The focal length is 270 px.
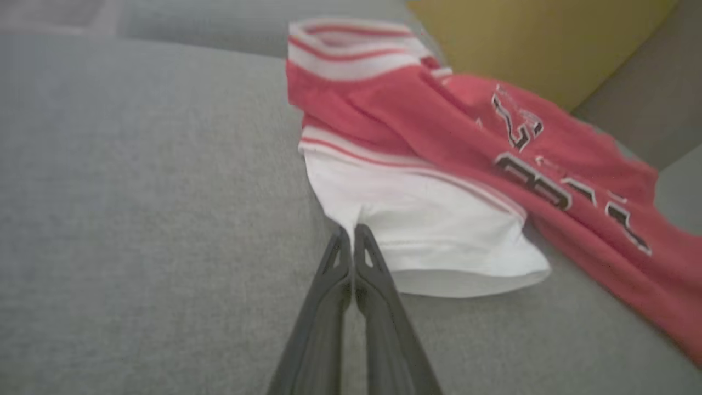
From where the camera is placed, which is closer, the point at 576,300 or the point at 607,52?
the point at 576,300

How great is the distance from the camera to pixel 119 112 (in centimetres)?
15.5

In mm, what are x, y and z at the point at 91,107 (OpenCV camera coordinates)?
(-154, -61, 152)

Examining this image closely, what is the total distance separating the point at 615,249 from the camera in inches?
7.14

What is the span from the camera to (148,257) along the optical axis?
0.368 ft

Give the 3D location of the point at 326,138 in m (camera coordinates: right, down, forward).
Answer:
(-0.016, -0.046, 0.171)

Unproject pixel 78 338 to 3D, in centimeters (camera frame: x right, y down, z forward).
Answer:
(-9.8, 4.6, 9.0)

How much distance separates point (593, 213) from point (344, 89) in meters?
0.186

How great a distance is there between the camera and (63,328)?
0.090m

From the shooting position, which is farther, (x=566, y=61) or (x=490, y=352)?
(x=566, y=61)

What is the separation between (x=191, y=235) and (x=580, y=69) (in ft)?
2.294

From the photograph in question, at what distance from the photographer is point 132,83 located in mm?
175

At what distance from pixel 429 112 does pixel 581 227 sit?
0.421 feet

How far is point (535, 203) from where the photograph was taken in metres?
0.169

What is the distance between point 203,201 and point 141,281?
1.77 inches

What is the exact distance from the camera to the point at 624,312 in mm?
178

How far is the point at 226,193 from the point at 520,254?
0.163 meters

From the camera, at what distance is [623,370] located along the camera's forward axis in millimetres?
153

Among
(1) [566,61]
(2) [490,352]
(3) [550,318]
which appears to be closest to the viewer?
(2) [490,352]

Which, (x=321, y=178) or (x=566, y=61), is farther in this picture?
(x=566, y=61)

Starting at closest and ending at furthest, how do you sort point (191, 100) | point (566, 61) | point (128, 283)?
1. point (128, 283)
2. point (191, 100)
3. point (566, 61)

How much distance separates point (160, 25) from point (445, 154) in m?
0.398

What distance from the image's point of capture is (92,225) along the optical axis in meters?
0.113
